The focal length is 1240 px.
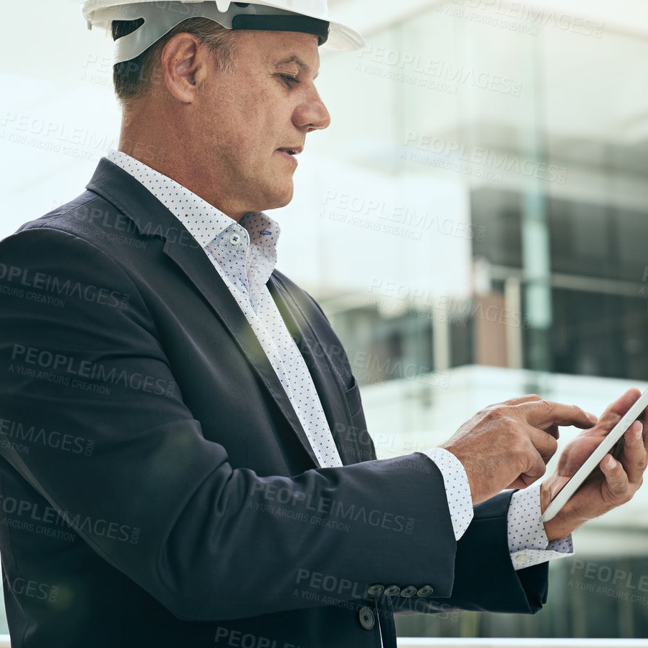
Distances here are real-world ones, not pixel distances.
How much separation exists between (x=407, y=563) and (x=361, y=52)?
11437 millimetres

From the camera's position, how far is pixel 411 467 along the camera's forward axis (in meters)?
1.34

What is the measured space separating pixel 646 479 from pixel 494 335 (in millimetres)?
2183

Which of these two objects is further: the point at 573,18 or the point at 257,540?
the point at 573,18

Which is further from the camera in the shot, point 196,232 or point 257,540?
point 196,232

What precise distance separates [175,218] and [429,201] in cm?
1044

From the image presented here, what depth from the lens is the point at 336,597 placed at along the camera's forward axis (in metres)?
1.29

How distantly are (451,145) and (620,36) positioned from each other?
2.18 m

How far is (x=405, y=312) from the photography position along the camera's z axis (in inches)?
465

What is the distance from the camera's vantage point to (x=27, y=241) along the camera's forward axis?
1390 mm

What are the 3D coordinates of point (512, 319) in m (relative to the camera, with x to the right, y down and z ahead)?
(1.84, -0.05, 12.15)

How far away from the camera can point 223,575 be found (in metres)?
1.22

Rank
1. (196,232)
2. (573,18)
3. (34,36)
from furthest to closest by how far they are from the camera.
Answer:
(573,18)
(34,36)
(196,232)

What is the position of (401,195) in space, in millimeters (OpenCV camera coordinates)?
(740, -1226, 11840)

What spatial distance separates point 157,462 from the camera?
124 cm

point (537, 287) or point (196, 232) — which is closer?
point (196, 232)

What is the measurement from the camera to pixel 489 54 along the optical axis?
11921mm

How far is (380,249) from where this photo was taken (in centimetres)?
1188

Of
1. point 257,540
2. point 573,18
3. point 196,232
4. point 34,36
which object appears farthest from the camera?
point 573,18

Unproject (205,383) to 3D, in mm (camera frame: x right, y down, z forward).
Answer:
(-133, 67, 1385)

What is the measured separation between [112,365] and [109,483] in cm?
13

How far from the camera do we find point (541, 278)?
12.6 metres

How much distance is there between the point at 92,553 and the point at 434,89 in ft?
35.6
